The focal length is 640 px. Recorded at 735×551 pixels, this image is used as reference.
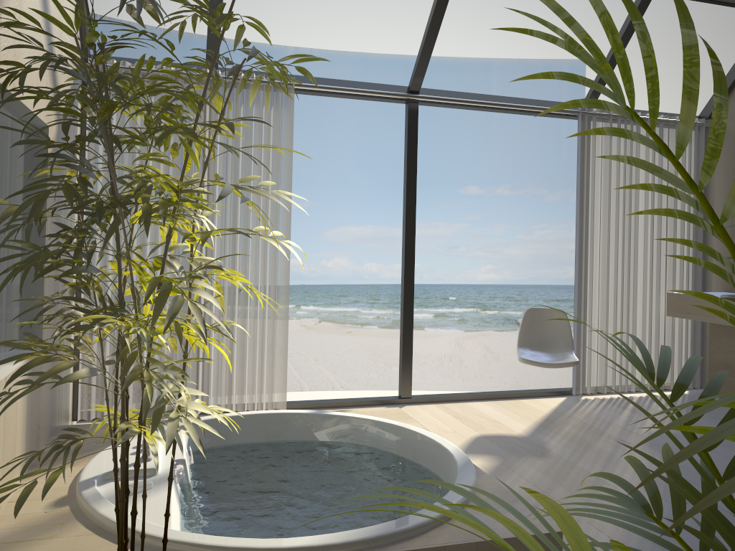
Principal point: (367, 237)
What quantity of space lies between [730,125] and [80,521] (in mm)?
4942

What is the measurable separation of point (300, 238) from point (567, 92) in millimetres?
7110

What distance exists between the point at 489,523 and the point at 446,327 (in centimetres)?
1283

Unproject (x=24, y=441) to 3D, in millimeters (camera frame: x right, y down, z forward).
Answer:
(-1347, 803, 2497)

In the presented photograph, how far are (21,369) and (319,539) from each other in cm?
111

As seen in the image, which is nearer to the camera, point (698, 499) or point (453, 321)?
point (698, 499)

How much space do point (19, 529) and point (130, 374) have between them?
4.20ft

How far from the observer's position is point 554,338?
13.9ft

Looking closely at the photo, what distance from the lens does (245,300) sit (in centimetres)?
387

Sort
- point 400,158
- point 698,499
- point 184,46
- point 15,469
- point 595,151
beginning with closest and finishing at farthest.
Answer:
point 698,499 → point 15,469 → point 595,151 → point 184,46 → point 400,158

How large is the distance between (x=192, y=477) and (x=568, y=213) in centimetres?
1334

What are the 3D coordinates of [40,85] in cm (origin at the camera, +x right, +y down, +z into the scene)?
(-134, -62, 260)

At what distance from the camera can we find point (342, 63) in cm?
1470

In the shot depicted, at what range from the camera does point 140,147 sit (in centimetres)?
374

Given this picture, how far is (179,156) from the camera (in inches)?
148

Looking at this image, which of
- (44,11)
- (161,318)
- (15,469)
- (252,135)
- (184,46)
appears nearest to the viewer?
(161,318)

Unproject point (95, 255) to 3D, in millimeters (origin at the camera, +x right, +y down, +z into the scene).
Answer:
(-1552, 101, 3630)

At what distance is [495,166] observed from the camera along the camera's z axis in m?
14.9

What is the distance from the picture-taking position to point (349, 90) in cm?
406

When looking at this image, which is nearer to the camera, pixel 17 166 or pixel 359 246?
pixel 17 166

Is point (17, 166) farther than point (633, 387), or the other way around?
point (633, 387)

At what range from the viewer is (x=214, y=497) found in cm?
261

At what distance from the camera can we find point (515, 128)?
14.9 meters
